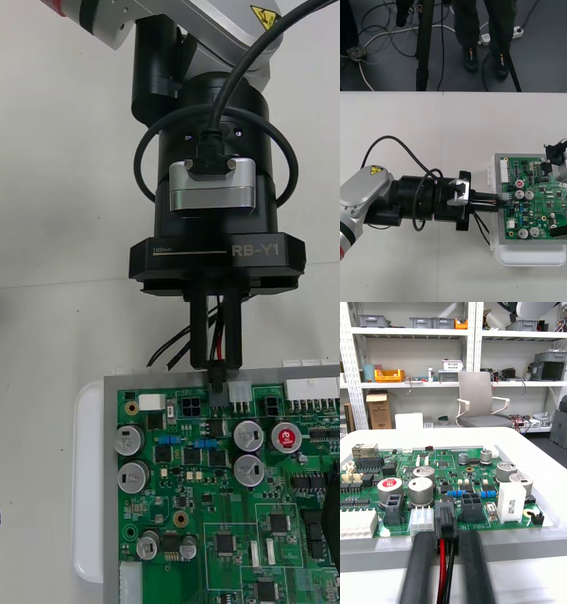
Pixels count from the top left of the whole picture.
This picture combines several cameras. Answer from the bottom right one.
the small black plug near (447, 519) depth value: 11.1 cm
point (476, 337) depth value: 219.8 cm
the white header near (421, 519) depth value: 11.2 cm
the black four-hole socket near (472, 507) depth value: 12.2 cm
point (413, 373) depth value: 266.1 cm
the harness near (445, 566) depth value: 9.5 cm
